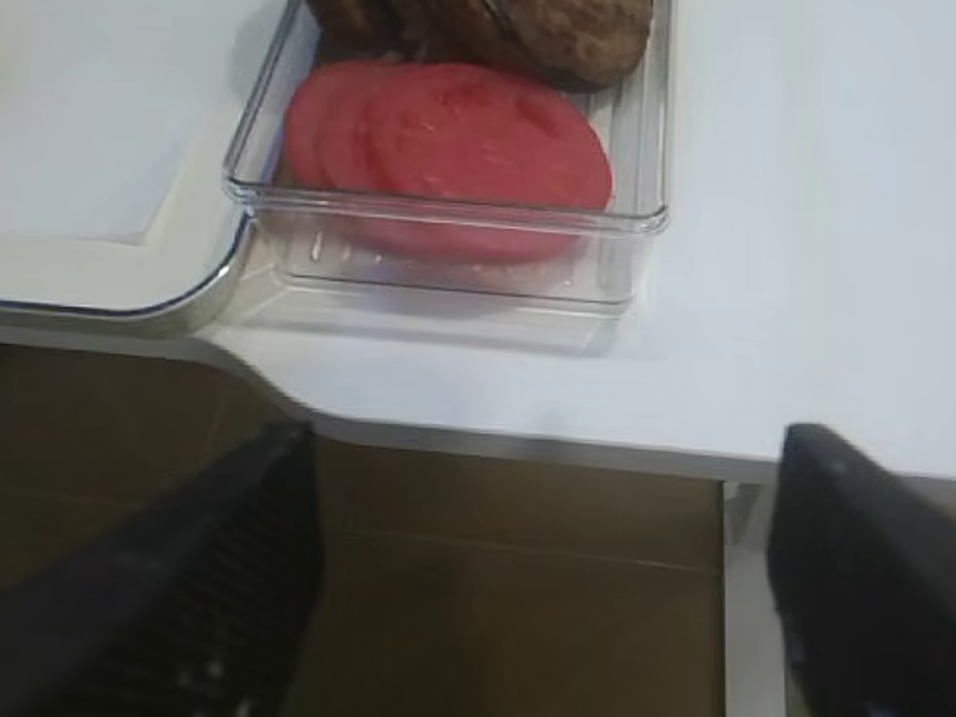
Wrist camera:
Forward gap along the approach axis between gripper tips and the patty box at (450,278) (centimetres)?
19.2
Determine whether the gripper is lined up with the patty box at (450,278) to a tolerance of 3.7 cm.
No
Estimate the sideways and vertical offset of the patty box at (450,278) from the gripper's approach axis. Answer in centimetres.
3.2 to the left, 4.3 down
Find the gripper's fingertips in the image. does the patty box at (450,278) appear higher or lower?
Higher
